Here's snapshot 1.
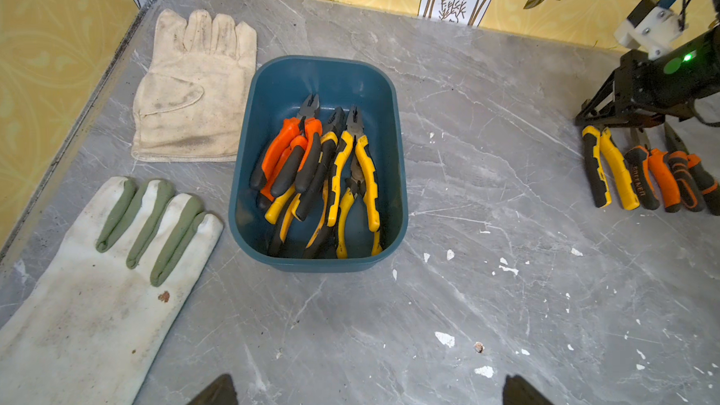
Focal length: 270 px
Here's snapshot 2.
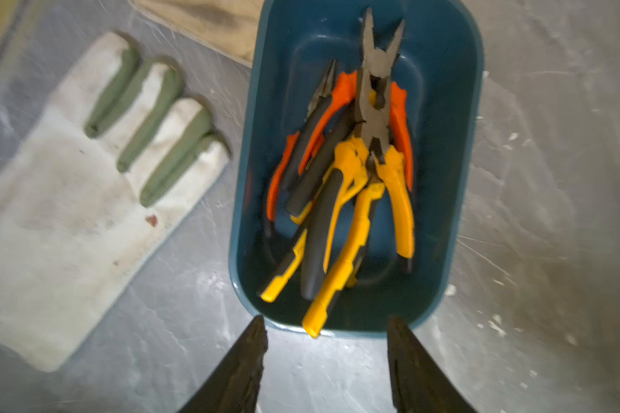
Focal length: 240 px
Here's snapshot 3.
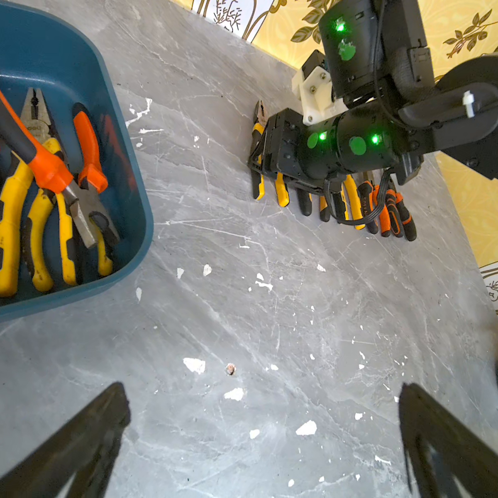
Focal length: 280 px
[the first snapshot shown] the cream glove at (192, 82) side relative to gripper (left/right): Left.
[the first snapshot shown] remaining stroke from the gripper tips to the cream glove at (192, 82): 35 cm.
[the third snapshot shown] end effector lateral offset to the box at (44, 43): 20 cm left.
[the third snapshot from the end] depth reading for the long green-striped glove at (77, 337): 24 cm.
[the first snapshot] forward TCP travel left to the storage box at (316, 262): 14 cm.
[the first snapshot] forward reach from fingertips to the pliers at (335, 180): 23 cm.
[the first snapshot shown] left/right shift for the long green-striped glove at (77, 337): 25 cm left.
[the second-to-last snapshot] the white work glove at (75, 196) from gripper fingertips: 24 cm.
